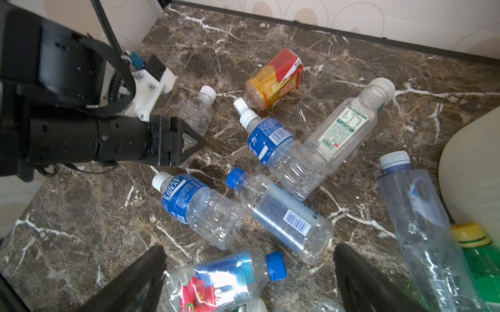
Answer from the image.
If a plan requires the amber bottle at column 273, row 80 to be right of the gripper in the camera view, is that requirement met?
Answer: yes
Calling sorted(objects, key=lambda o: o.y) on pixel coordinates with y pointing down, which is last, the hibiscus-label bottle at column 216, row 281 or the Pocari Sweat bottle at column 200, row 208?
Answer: the hibiscus-label bottle
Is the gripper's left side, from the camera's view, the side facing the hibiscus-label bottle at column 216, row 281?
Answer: yes
